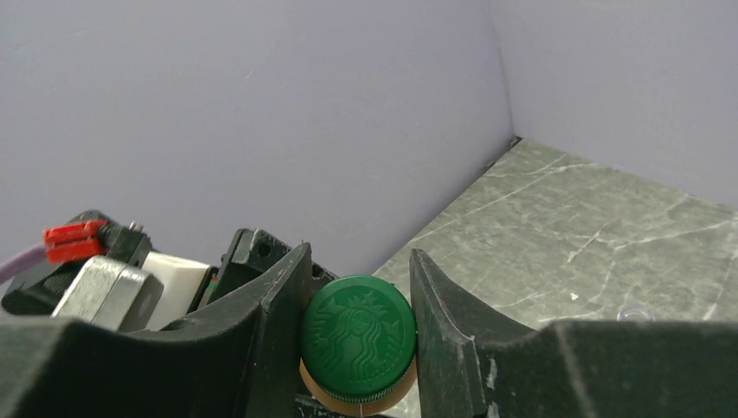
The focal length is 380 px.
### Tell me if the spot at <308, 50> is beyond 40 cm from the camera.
yes

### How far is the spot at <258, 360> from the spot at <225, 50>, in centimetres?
approx 54.0 cm

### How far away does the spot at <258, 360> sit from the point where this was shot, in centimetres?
Depth: 8.5 cm.

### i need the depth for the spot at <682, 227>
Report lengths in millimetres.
It's 596 mm away.

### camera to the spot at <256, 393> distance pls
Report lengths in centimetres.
Depth: 8.3 cm.

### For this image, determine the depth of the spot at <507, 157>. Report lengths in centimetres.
The spot at <507, 157> sits about 86.3 cm away.

